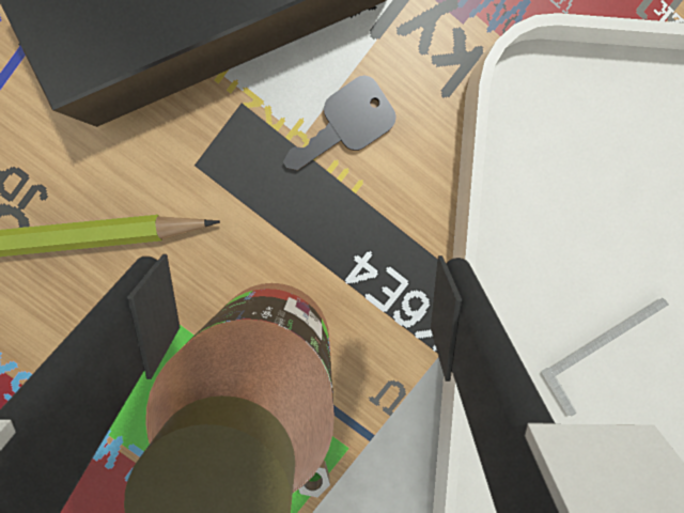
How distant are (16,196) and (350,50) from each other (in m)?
0.144

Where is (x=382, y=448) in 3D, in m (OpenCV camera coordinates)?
(0.017, 0.083, 0.199)

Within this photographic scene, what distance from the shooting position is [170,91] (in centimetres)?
17.7

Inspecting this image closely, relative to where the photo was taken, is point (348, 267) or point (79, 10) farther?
point (348, 267)

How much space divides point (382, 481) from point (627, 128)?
180 mm

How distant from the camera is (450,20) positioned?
0.602 feet

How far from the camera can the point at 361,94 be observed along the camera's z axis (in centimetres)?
18.1

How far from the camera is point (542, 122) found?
0.610 ft

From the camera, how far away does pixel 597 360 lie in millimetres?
196

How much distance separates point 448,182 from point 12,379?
19.6 centimetres

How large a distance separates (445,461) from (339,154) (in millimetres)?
132

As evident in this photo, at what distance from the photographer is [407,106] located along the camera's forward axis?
186mm

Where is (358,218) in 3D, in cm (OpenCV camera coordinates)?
(0.7, -1.6, 18.9)

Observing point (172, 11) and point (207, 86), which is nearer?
point (172, 11)

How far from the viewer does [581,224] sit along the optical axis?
7.50 inches

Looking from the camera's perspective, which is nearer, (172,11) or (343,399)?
(172,11)

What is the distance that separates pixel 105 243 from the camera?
0.586ft
